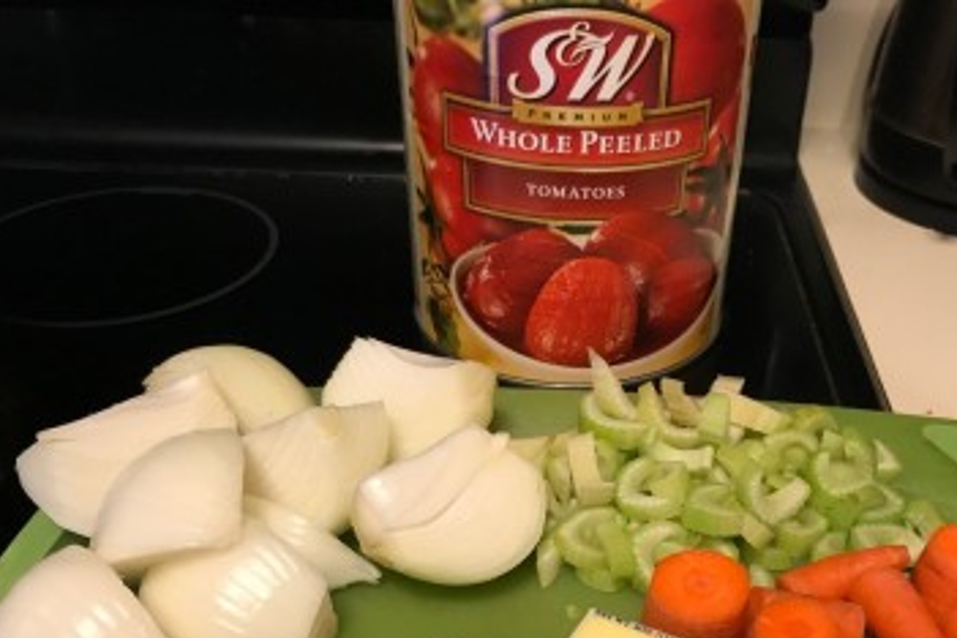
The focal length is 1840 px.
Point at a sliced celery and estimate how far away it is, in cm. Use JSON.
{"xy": [712, 486], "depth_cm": 56.7}
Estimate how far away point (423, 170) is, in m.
0.59
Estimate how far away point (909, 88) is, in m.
0.72
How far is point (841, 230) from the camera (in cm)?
75.6
